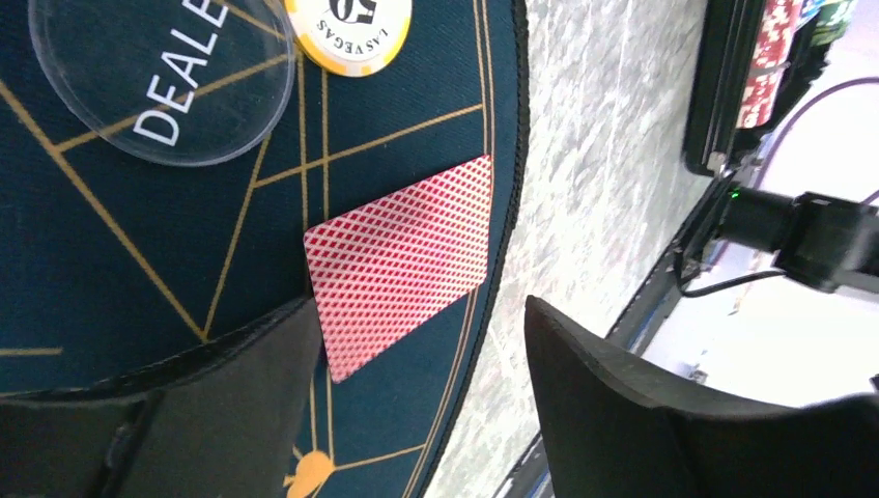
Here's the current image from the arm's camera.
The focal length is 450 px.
how far do I still have to push forward to be even with the thin red-backed card @ x=395, y=254
[centimetres]
=> 2.3 cm
can u tell if the thin red-backed card @ x=395, y=254 is left or right of gripper
=> left
